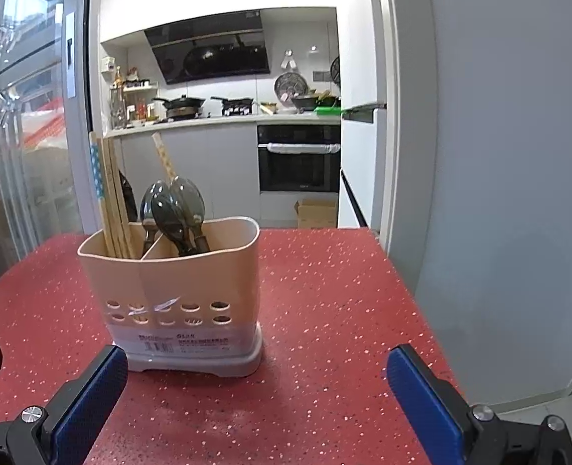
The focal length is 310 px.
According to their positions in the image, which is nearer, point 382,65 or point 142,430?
point 142,430

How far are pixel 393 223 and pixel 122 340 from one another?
0.45 m

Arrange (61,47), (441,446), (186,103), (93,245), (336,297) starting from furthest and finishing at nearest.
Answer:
(186,103), (61,47), (336,297), (93,245), (441,446)

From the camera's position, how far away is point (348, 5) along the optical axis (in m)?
0.81

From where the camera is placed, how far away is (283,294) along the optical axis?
41.1cm

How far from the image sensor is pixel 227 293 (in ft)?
0.77

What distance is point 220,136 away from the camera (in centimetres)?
198.1

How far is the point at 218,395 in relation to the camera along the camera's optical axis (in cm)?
24.5

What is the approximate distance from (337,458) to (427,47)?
1.787ft

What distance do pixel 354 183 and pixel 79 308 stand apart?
846 mm

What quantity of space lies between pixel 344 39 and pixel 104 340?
4.060ft

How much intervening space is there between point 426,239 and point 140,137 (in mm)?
2116

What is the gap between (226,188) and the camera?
2.09 metres

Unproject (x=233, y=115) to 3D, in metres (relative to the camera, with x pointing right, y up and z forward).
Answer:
(-0.366, 0.864, 2.127)

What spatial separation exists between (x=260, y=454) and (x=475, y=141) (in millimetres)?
507

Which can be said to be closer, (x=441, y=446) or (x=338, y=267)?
(x=441, y=446)

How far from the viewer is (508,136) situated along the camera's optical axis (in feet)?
1.27

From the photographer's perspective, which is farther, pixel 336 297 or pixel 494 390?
pixel 494 390

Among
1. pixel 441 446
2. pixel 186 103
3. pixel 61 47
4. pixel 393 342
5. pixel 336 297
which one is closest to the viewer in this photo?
pixel 441 446

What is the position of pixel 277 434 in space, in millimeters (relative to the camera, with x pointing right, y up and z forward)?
(-4, -160, 209)

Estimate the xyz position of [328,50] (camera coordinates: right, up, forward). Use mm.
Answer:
(364, 1442, 2134)

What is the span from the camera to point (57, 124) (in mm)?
607

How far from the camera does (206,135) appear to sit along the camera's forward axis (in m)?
1.98
